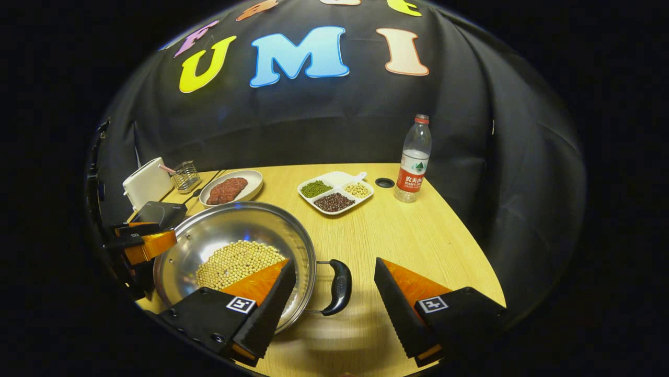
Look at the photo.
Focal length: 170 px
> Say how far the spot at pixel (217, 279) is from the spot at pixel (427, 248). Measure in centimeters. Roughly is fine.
The actual distance between the spot at pixel (217, 279) and the spot at pixel (427, 248) is close to 35 centimetres.
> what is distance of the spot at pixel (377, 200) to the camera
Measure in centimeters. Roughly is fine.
The image puts the spot at pixel (377, 200) at a depth of 39 centimetres.
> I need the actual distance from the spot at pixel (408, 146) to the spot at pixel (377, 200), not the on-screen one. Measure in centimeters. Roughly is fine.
The distance from the spot at pixel (408, 146) to the spot at pixel (377, 200) is 16 centimetres.
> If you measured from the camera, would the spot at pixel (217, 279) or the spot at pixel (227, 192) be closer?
Of the spot at pixel (227, 192) and the spot at pixel (217, 279), the one nearer the lens is the spot at pixel (217, 279).
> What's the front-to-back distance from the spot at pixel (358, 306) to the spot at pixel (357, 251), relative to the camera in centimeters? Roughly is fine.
Seen from the camera, the spot at pixel (357, 251) lies further off than the spot at pixel (358, 306) by about 9 centimetres.
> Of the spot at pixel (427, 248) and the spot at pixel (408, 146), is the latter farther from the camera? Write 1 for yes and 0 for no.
1
